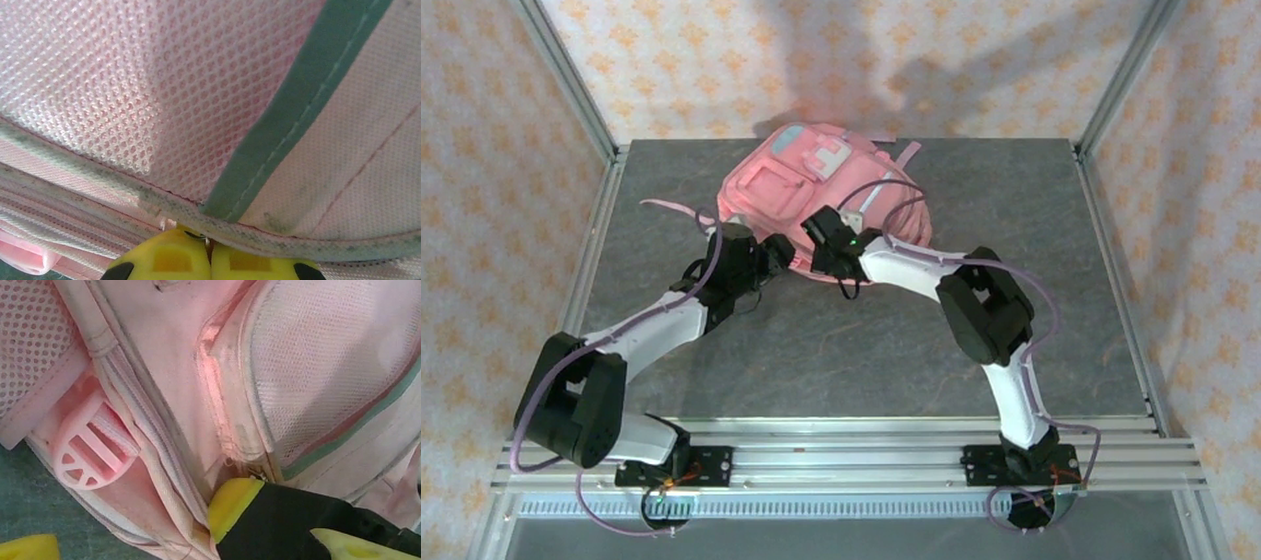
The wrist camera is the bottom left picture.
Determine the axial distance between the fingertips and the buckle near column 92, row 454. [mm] About 74 millimeters
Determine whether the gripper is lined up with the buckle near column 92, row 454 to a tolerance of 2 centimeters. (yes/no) No
